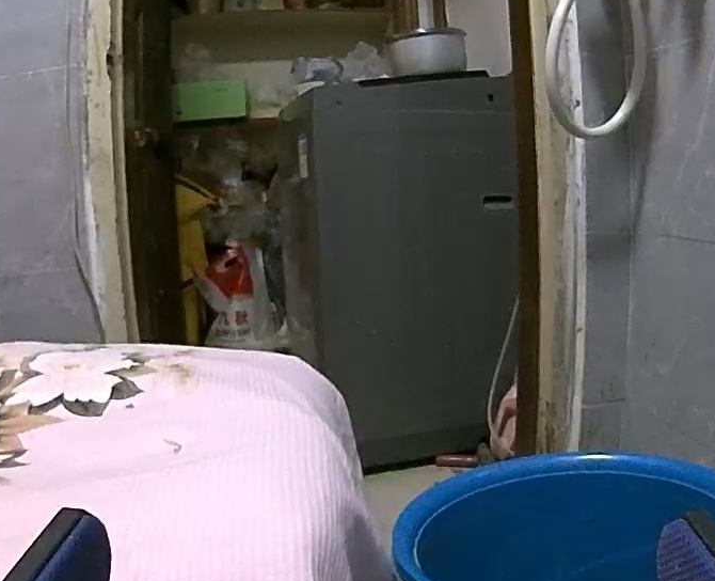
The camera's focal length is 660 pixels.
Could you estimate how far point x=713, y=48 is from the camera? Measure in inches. around 30.3 inches
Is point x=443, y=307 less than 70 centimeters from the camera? no
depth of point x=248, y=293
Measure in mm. around 1866 millimeters
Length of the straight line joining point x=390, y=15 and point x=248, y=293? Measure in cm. around 110.8 centimeters
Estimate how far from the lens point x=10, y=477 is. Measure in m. around 0.336 meters
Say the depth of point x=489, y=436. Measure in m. around 1.477 meters
